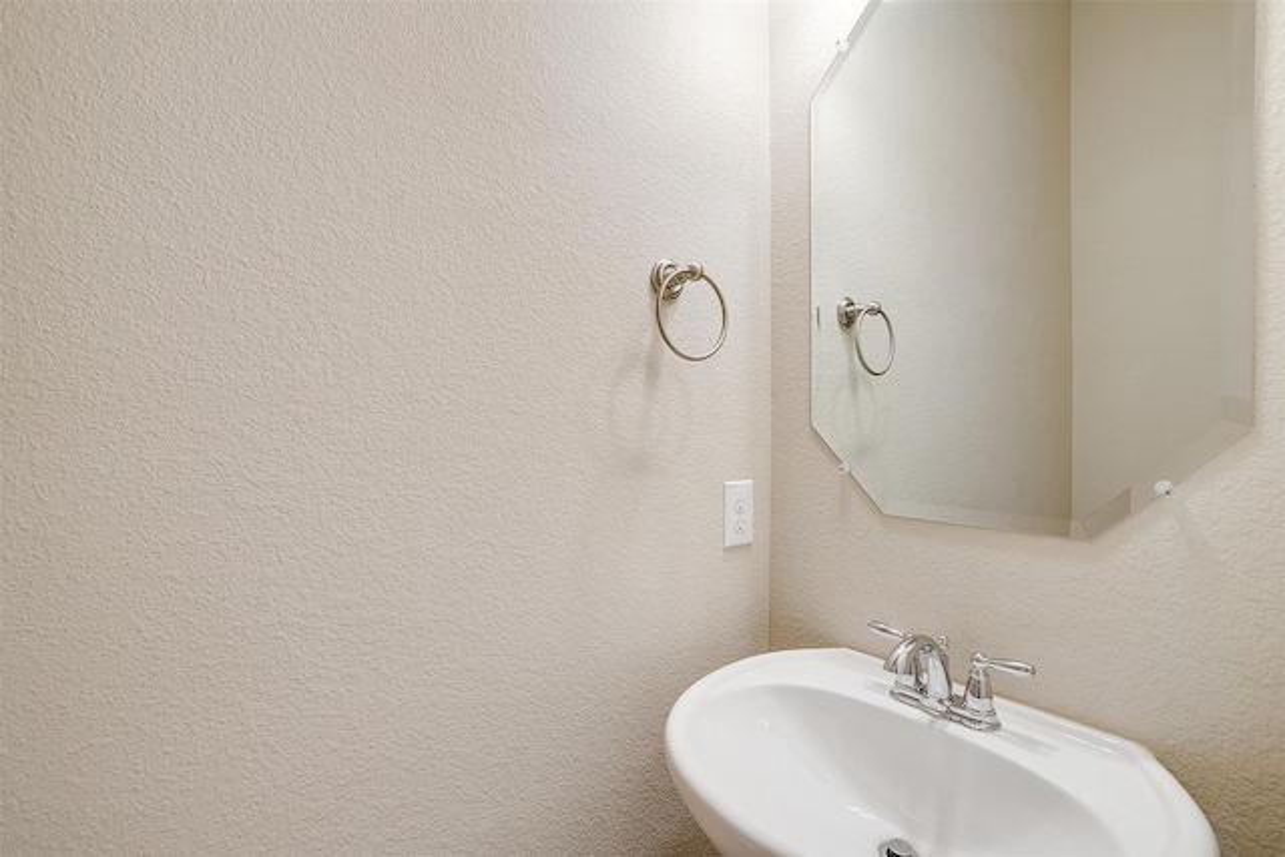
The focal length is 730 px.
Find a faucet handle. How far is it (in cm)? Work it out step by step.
Location: (982, 695)
Opposite edges: (964, 723), (1004, 661)
Apparent size = sqrt((1004 - 964)^2 + (723 - 661)^2) = 74 px
True size ≈ 9.7 cm
Distance = focal length * true size / apparent size = 730 * 9.7 / 74 = 95.7 cm
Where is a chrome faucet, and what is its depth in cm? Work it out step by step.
Location: (934, 679)
Opposite edges: (868, 625), (994, 703)
Apparent size = sqrt((994 - 868)^2 + (703 - 625)^2) = 148 px
True size ≈ 20.2 cm
Distance = focal length * true size / apparent size = 730 * 20.2 / 148 = 99.6 cm
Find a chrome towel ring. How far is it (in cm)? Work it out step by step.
Location: (673, 288)
Opposite edges: (665, 259), (707, 358)
Apparent size = sqrt((707 - 665)^2 + (358 - 259)^2) = 108 px
True size ≈ 16.7 cm
Distance = focal length * true size / apparent size = 730 * 16.7 / 108 = 112.9 cm
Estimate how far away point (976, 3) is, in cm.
109.3
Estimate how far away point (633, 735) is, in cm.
113.8
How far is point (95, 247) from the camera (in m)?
0.755
